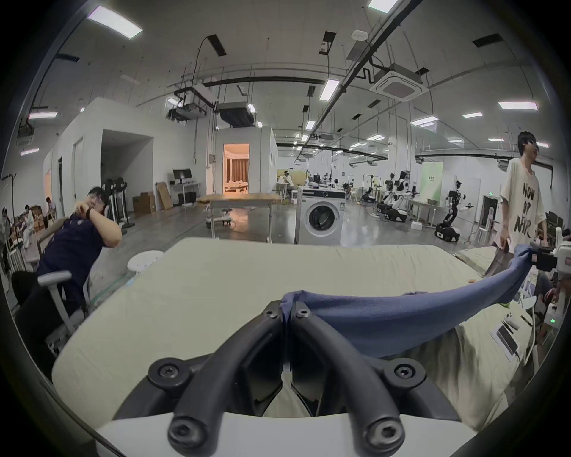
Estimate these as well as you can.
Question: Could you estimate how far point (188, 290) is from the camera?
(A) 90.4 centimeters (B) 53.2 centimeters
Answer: B

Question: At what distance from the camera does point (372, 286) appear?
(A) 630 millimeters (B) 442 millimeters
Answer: A

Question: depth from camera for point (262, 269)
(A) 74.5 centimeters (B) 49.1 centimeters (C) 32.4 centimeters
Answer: A

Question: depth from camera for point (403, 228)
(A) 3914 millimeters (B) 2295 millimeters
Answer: A

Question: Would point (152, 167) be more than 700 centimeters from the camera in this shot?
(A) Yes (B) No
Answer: B

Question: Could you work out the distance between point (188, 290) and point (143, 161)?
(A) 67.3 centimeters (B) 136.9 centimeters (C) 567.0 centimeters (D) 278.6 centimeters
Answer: C

